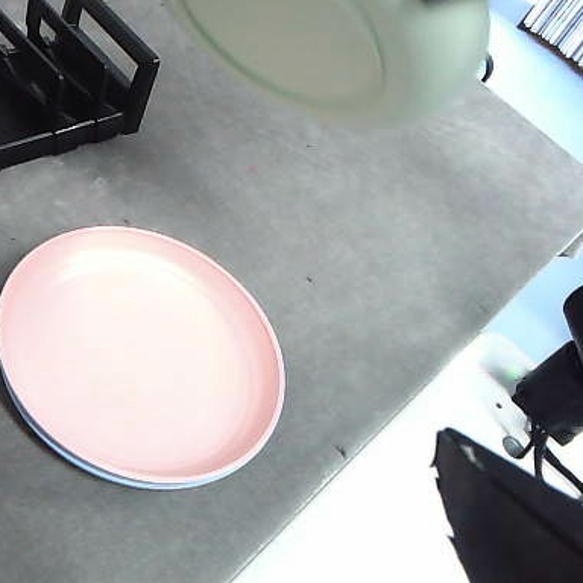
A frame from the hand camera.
[request] Fingertips: closer than 100 millimeters to the green plate @ x=313, y=15? (Y/N)
[reply] N.
